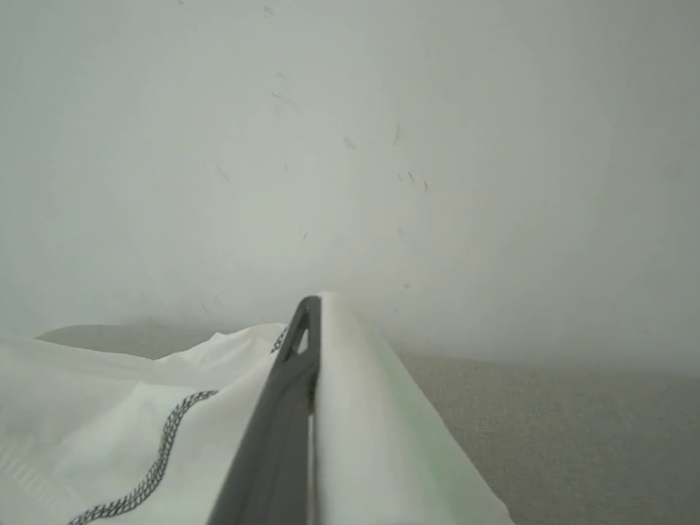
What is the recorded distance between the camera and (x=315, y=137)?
1.552 feet

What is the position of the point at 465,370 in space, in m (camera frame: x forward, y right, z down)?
(0.449, 0.140, 0.132)

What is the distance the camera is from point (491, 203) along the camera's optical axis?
0.458 meters

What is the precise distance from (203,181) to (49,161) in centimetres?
32.8

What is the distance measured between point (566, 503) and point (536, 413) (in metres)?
0.099

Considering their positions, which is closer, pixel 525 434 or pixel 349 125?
pixel 525 434

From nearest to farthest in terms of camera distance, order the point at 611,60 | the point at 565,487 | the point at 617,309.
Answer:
the point at 565,487 → the point at 611,60 → the point at 617,309

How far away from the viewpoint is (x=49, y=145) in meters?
0.590

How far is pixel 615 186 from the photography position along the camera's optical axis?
41.8 cm

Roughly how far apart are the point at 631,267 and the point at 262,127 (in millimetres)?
502

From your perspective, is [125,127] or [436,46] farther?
[125,127]

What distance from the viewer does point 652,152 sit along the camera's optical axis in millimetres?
395

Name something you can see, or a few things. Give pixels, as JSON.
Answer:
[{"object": "garment", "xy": [41, 407]}]

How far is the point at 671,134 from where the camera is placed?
1.258 feet

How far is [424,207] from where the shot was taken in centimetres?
48.0

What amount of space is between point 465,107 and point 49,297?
95.5cm

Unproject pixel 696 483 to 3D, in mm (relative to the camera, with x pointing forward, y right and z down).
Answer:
(301, 290, 185)

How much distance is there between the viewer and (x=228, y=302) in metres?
0.644
